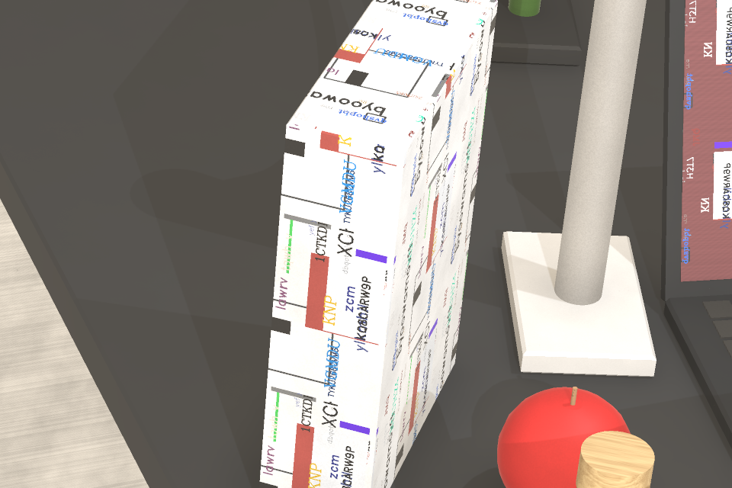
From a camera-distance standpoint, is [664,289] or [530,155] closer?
[664,289]

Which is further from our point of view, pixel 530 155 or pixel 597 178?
pixel 530 155

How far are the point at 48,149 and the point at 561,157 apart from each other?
317 mm

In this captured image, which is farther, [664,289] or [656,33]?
[656,33]

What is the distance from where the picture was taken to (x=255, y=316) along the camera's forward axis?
64.05 inches

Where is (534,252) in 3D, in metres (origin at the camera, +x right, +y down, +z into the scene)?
(0.098, 0.005, 1.677)

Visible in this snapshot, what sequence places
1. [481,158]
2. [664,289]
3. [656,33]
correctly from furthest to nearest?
[656,33], [481,158], [664,289]

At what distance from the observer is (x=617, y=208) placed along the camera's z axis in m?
1.751

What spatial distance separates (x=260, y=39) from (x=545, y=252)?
30.6cm

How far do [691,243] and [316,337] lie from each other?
0.316 metres

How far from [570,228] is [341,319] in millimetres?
244

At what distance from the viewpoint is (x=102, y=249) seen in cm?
167.1

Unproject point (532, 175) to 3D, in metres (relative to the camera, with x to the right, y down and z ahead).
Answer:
(0.102, -0.042, 1.775)

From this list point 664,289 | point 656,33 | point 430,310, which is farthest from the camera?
point 656,33

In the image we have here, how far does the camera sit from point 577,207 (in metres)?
1.603

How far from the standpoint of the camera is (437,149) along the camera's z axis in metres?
1.417

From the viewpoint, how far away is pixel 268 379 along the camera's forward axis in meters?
1.442

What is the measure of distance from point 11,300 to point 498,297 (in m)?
1.041

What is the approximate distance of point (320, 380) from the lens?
4.698 ft

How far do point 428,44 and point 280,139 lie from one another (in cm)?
36.6

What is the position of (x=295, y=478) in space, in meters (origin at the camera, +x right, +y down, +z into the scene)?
(-0.036, 0.119, 1.469)

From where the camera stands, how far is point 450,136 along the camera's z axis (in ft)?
4.727

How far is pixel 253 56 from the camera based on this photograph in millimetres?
1869
